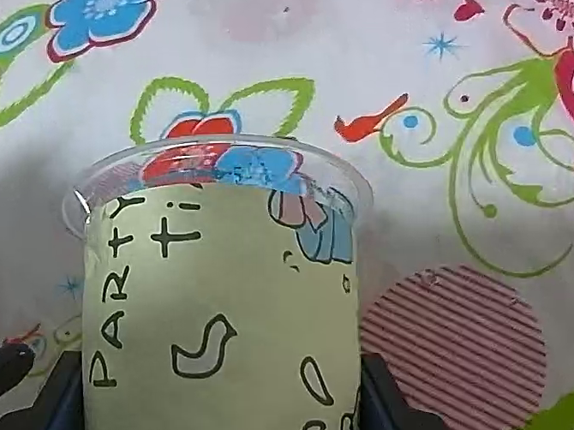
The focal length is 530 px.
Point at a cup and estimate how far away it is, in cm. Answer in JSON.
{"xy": [221, 355], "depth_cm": 8.8}
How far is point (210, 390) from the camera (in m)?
0.086
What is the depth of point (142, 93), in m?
0.224
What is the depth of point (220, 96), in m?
0.209
